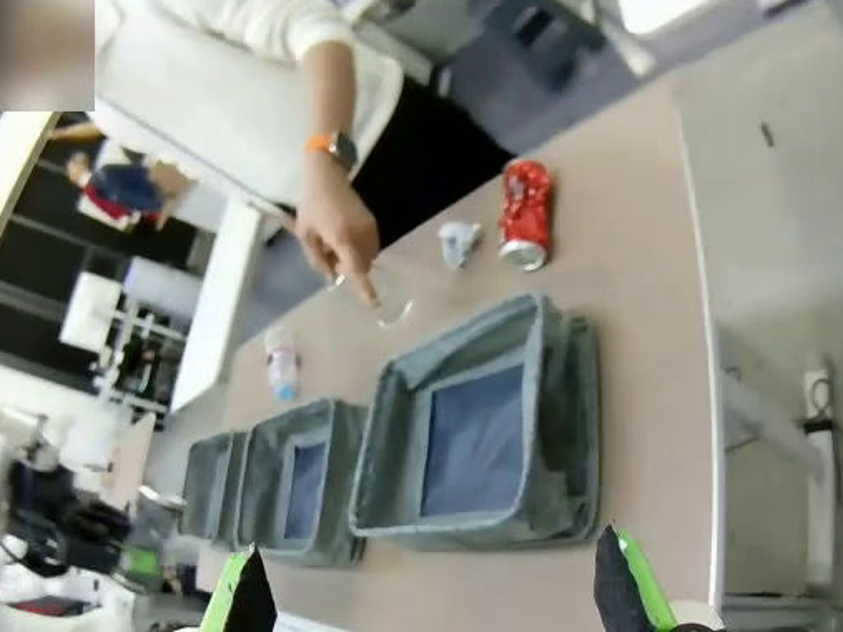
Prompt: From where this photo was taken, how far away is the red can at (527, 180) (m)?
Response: 0.667 m

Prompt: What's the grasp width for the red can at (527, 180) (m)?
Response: 0.055 m

